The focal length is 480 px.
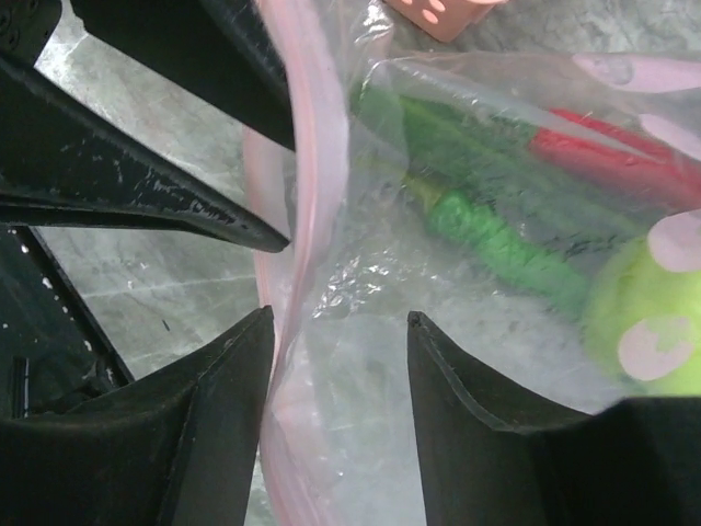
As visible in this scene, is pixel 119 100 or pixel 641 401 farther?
pixel 119 100

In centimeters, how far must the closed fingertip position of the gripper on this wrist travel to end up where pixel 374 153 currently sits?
11.0

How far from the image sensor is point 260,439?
0.141 metres

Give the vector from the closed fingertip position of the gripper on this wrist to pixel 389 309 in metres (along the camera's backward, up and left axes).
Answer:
(-0.104, -0.007, -0.025)

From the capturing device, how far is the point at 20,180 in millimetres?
74

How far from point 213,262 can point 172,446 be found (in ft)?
0.619

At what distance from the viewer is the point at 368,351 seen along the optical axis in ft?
0.846

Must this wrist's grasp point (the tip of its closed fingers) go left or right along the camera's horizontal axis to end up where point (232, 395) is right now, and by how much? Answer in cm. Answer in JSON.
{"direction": "left", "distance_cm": 2.1}

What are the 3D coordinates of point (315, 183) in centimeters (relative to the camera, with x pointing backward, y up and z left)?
(-11.5, 1.9, 0.8)

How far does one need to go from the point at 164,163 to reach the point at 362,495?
0.763 feet

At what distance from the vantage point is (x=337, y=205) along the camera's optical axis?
12.1cm

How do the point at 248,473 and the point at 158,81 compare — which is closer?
the point at 248,473

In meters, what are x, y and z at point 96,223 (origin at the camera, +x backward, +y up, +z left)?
(-0.128, 0.011, 0.068)

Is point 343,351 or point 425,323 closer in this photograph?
point 425,323

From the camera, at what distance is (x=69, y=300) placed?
24.9 cm

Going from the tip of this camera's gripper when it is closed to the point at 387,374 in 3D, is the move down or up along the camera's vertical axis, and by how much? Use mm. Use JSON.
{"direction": "down", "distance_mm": 43}

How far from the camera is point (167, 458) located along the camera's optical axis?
6.8 cm

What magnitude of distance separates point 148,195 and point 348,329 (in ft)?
0.557

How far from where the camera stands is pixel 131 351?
0.255m

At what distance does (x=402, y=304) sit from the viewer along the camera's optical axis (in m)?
0.252

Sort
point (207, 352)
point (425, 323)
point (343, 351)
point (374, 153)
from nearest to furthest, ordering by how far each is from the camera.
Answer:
1. point (207, 352)
2. point (425, 323)
3. point (374, 153)
4. point (343, 351)

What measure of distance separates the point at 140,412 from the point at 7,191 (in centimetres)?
4.1

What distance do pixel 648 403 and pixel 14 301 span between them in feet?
0.953

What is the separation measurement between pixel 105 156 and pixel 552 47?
0.235 meters

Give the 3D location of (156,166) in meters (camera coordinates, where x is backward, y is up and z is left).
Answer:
(-0.097, 0.020, 0.040)

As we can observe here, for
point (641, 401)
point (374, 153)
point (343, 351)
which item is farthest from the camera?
point (343, 351)

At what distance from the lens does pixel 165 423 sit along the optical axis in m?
0.068
